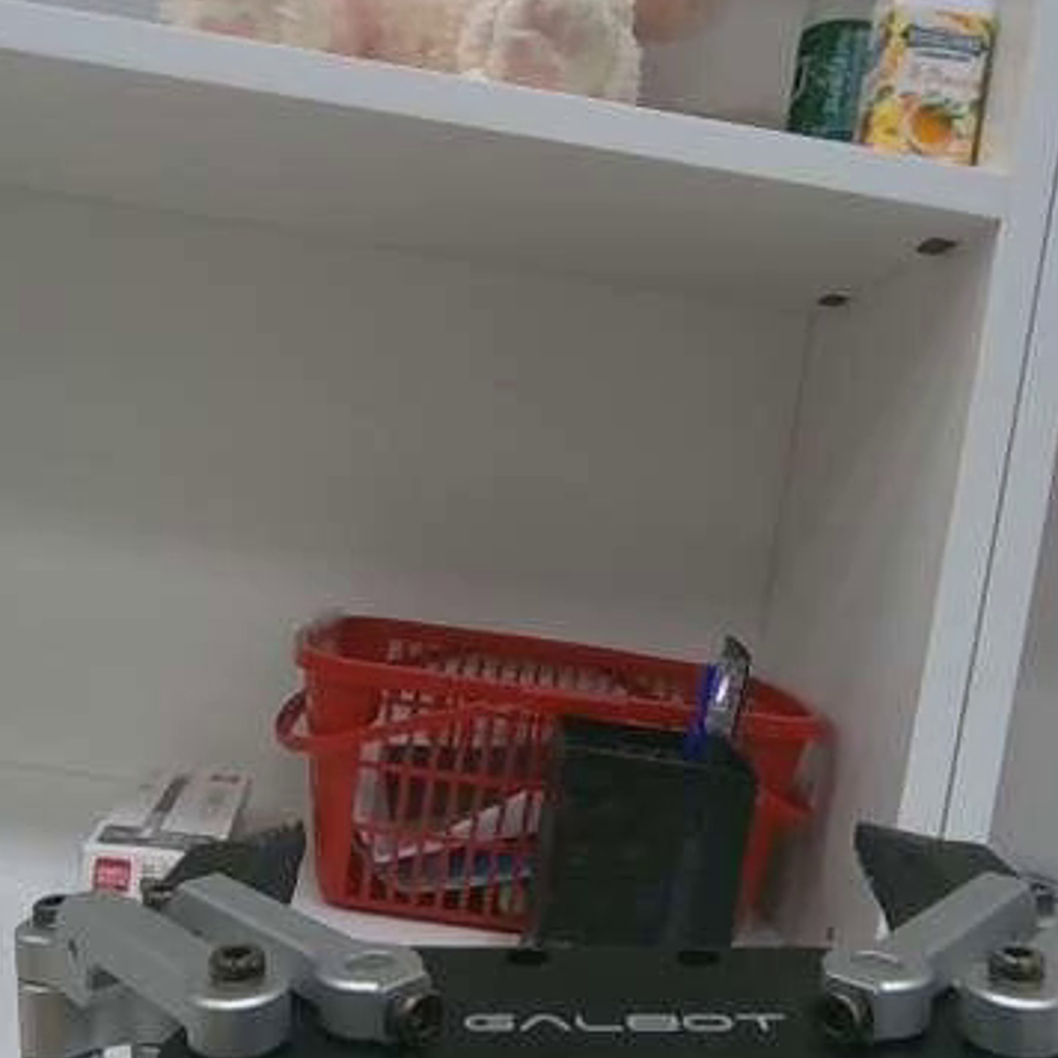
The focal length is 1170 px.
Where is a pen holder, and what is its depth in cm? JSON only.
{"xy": [643, 836], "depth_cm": 42.1}
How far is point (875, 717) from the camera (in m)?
0.500
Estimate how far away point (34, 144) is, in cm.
54.4
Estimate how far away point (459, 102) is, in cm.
42.5
